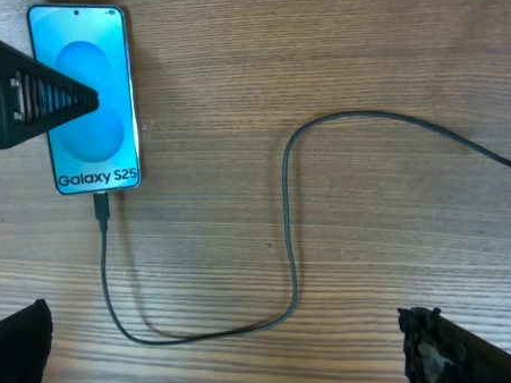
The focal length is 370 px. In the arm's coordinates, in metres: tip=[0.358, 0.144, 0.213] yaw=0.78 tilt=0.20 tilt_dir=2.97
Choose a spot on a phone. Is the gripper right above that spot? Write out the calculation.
Phone: pixel (79, 44)
Where the gripper would land: (261, 161)
Gap right in the image ≈ -0.144 m
Gap up in the image ≈ 0.093 m
Image right, in the arm's axes = (cos(yaw), sin(yaw)) = (cos(0.78), sin(0.78)) = (0.711, 0.703)
Image up, in the arm's axes = (-sin(yaw), cos(yaw)) = (-0.703, 0.711)
Move = gap right × image right + gap up × image up = -0.144 × (0.711, 0.703) + 0.093 × (-0.703, 0.711) = (-0.168, -0.035) m
New position = tip + move = (0.358, 0.144) + (-0.168, -0.035) = (0.190, 0.109) m
Distance to move = √((-0.168)² + (-0.035)²) = 0.172 m
Lined up (within 0.02 m)? 0.172 ≥ 0.02, so no
